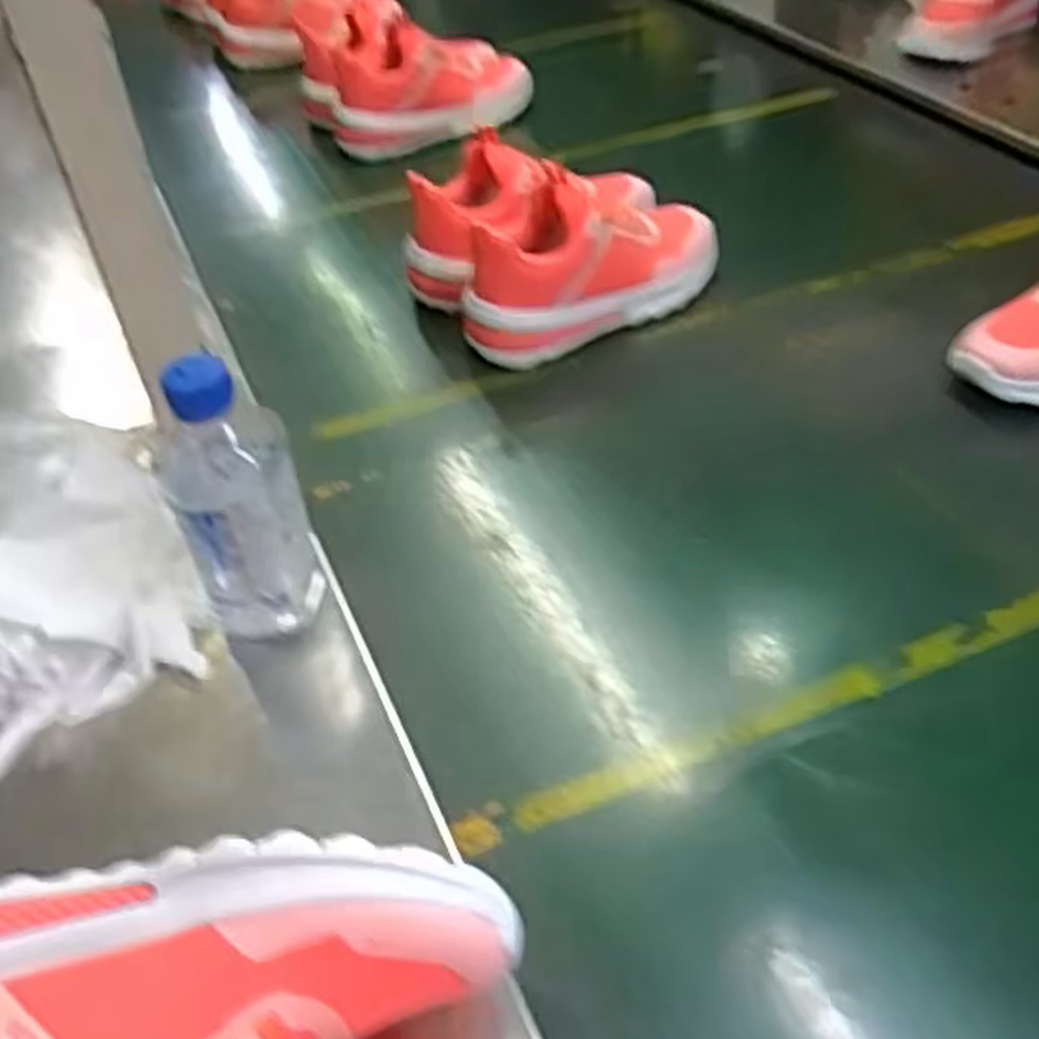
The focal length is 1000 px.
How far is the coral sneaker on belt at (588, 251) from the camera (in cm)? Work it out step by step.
Edge pixels: (471, 264), (716, 264)
Physical size: about 19.5 cm
Size in pixels = 716 - 471 = 245 px
Depth = focal length * physical size / size in pixels = 1000 * 19.5 / 245 = 79.6 cm
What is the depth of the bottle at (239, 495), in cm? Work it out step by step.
Edge pixels: (192, 352), (272, 637)
Physical size: about 15.5 cm
Size in pixels = sqrt((272 - 192)^2 + (637 - 352)^2) = 296 px
Depth = focal length * physical size / size in pixels = 1000 * 15.5 / 296 = 52.4 cm
